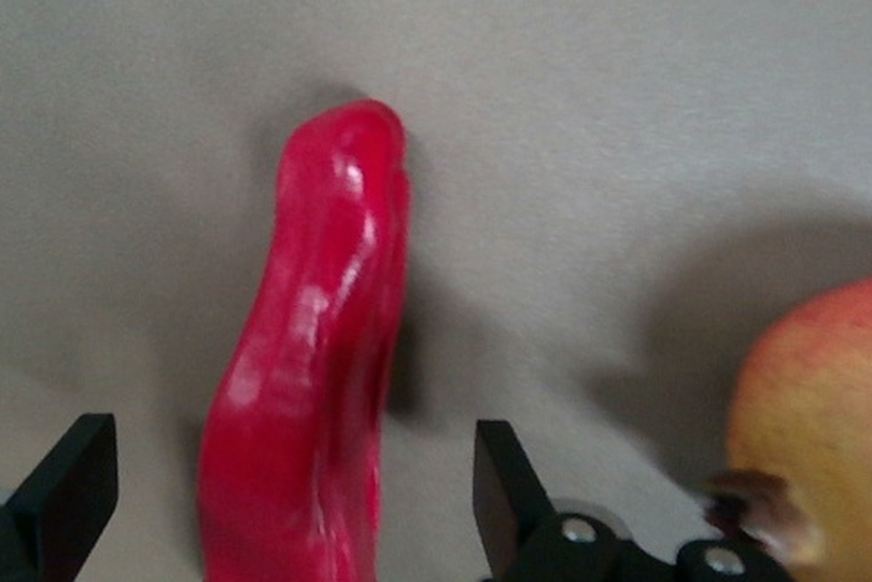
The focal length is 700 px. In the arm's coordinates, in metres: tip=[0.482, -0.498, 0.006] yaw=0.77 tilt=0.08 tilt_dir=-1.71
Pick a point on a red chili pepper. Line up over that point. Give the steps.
Red chili pepper: pixel (287, 474)
Where the gripper would land: (295, 467)
Error right in the picture ≈ 0.003 m
Error up in the picture ≈ 0.013 m
Picture right, in the arm's axes = (cos(yaw), sin(yaw)) = (cos(0.77), sin(0.77)) = (0.718, 0.696)
Picture up, in the arm's axes = (-sin(yaw), cos(yaw)) = (-0.696, 0.718)
Move = error right × picture right + error up × picture up = 0.003 × (0.718, 0.696) + 0.013 × (-0.696, 0.718) = (-0.007, 0.011) m
Target = tip + move = (0.482, -0.498) + (-0.007, 0.011) = (0.475, -0.487) m
Distance to move = √((-0.007)² + 0.011²) = 0.013 m
Already lined up (within 0.02 m)? 0.013 < 0.02, so yes
